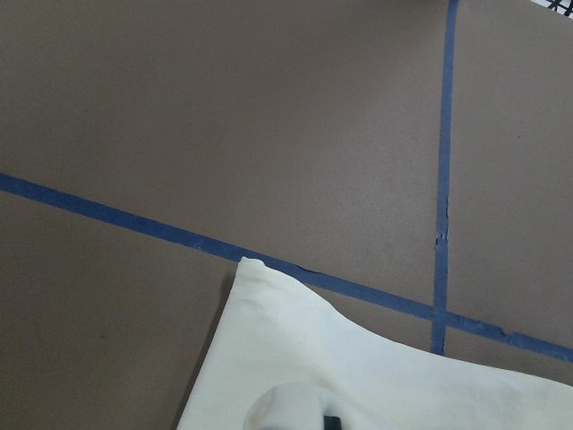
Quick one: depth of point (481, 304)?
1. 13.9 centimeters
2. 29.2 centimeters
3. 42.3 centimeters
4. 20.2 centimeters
2. 29.2 centimeters
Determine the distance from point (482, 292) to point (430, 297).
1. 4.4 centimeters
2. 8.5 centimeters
1. 4.4 centimeters
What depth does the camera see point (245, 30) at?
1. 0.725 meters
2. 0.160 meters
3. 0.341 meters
3. 0.341 meters
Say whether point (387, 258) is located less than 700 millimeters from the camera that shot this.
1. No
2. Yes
2. Yes
